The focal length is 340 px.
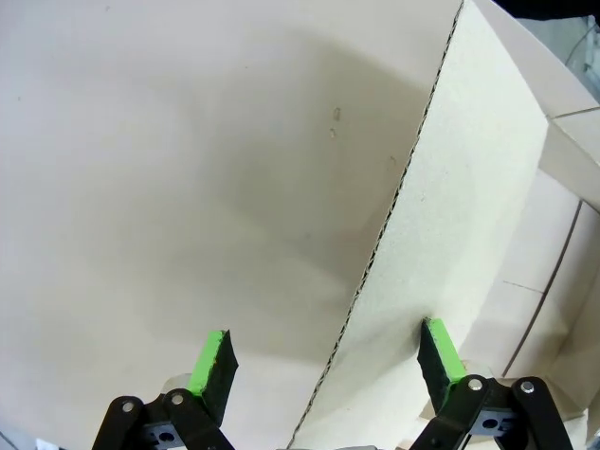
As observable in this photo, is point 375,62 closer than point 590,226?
Yes

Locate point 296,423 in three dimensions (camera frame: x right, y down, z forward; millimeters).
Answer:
(-5, 207, 316)

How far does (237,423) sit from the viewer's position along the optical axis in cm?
30.1

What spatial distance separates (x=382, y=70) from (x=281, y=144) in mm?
97

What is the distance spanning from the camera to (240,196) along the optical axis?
0.244 meters

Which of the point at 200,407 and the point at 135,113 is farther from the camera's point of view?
the point at 135,113

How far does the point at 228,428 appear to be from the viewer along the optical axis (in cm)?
30.1

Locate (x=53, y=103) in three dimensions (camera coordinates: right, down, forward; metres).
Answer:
(-0.180, -0.091, 0.195)

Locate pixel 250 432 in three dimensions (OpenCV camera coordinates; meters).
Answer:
(-0.052, 0.215, 0.308)

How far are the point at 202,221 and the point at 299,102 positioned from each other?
0.110 metres

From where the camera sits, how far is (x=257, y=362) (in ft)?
0.934

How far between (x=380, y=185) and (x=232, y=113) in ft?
0.412

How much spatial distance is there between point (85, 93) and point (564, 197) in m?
0.471

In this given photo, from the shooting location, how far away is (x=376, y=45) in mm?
234

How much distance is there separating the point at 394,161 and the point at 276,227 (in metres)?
0.107

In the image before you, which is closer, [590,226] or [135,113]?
[135,113]

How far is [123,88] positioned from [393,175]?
0.703 ft

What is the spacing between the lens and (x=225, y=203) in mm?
243

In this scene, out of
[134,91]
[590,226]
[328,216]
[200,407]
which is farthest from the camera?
[590,226]

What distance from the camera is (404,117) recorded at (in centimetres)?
25.4

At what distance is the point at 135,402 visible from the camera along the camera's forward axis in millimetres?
90

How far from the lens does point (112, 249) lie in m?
0.233

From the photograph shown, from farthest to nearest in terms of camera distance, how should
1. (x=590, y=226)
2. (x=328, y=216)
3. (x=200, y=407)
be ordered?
(x=590, y=226) → (x=328, y=216) → (x=200, y=407)
